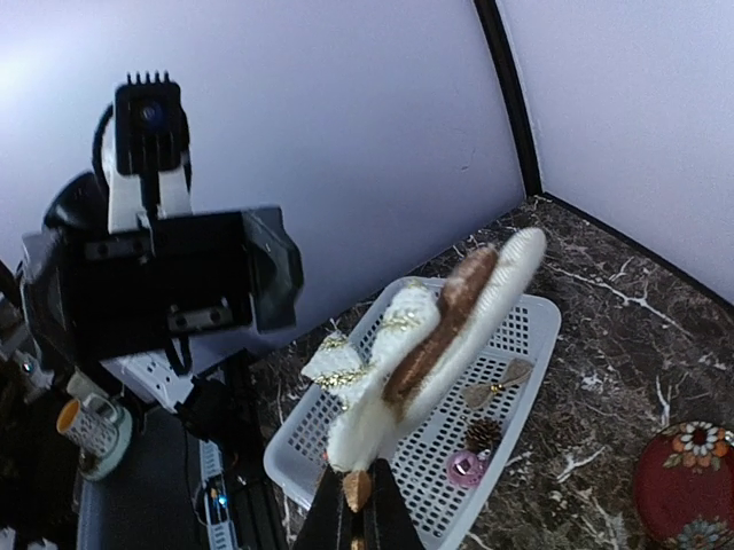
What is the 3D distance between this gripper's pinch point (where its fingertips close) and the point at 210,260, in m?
0.150

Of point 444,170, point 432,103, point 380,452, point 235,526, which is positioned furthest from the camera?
point 444,170

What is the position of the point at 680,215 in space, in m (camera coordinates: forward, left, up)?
(0.454, -0.495, 0.091)

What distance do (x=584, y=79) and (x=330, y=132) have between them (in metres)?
0.437

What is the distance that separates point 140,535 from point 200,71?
0.782 m

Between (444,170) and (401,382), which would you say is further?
(444,170)

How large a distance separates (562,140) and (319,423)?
2.127 ft

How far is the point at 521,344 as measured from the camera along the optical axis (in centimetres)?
49.8

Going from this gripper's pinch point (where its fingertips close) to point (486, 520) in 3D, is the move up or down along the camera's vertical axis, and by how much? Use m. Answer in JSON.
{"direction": "down", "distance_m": 0.230}

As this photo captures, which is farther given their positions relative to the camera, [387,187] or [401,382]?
[387,187]

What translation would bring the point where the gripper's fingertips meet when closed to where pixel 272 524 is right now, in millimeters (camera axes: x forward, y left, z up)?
(375, 118, -297)

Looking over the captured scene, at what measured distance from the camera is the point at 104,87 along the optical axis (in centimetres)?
47.0

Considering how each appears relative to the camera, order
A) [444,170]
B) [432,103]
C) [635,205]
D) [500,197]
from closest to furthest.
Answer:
[635,205]
[432,103]
[444,170]
[500,197]

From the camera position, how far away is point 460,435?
1.528 feet

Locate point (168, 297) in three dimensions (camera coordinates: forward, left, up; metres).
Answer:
(0.197, 0.102, -0.012)

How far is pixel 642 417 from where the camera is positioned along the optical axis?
373 mm

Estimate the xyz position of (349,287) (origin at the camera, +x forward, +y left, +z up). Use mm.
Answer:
(794, 14, -23)

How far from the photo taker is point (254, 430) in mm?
615

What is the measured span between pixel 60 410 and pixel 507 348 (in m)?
1.255

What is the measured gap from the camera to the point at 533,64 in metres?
0.596

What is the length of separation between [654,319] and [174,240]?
1.948 feet

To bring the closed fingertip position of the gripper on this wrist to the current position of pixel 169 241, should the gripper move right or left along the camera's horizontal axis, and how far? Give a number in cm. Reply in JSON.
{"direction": "left", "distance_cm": 9.7}

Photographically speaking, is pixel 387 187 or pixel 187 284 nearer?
pixel 187 284

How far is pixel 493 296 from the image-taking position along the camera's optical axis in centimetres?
9.4

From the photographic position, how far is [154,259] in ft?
0.623

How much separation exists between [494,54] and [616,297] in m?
0.494

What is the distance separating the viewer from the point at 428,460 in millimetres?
459
